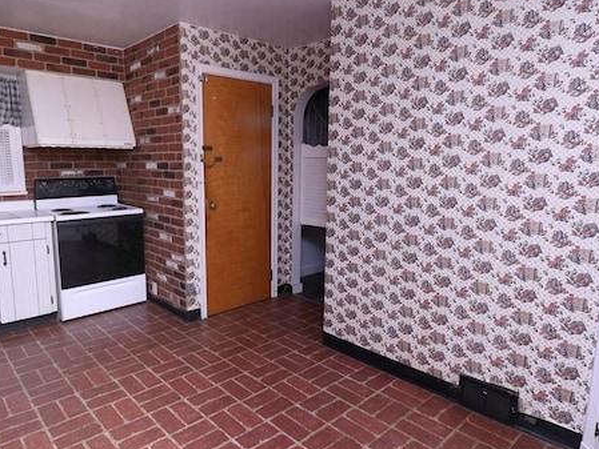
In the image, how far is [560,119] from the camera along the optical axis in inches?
84.8

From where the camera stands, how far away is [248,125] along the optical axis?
4046 mm

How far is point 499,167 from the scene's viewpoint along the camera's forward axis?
2.35 metres

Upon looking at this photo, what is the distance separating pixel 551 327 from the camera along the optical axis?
2225 millimetres

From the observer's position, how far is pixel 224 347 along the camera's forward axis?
3267mm

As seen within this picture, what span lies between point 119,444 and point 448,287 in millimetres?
2047

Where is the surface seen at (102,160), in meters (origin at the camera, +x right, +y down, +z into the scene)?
(-2.06, -0.66, 4.31)

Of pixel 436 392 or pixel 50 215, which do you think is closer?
pixel 436 392

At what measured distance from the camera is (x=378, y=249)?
2927 millimetres

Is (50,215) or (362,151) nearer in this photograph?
(362,151)

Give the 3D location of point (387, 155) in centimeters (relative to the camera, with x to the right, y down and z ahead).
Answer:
(57, -45, 283)

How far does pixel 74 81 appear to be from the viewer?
385 centimetres

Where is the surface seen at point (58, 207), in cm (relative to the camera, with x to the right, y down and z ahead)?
(-235, -16, 397)

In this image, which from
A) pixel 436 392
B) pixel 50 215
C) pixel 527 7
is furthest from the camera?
pixel 50 215

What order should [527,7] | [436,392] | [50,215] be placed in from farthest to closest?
[50,215], [436,392], [527,7]

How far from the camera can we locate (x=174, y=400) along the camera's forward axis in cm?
250

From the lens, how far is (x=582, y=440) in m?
2.16

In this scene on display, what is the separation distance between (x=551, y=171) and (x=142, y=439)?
2505 mm

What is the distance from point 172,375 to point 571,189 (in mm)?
2579

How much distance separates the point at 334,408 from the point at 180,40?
3.03 meters

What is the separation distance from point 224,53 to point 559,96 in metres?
2.68

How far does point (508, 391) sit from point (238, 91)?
3.18m

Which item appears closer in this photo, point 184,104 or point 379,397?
point 379,397
